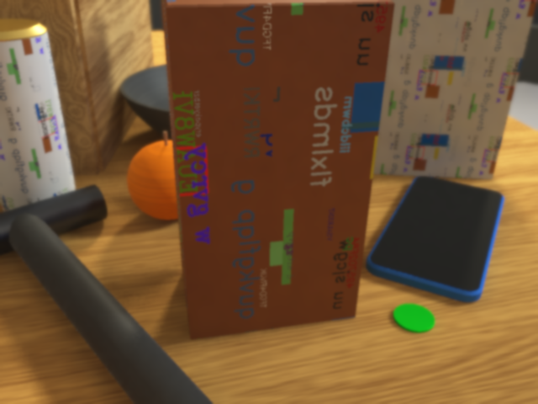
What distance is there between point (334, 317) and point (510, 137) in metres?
0.353

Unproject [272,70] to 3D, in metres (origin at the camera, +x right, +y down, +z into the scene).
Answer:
(0.002, -0.055, 0.222)

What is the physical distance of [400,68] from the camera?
0.419 metres

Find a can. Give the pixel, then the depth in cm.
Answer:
(30,118), 35.1 cm

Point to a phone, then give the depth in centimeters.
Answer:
(440, 238), 36.1 centimeters

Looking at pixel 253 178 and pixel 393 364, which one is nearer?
pixel 253 178

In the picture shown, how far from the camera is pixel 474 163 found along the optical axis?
0.454 meters

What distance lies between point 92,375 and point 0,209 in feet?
0.649

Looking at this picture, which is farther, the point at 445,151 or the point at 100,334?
the point at 445,151

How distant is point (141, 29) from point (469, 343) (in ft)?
1.598

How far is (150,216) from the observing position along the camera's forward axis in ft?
1.300

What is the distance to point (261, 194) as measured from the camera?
249 millimetres

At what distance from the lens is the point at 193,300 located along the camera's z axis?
0.271m

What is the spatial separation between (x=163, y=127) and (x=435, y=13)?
9.51 inches

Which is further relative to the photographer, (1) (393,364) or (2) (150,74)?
(2) (150,74)

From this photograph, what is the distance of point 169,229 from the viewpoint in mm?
381

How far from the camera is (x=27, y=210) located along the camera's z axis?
350 mm

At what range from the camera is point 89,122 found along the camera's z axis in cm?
43.2

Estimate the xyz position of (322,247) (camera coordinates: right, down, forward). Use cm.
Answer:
(2.7, 2.4, 27.2)
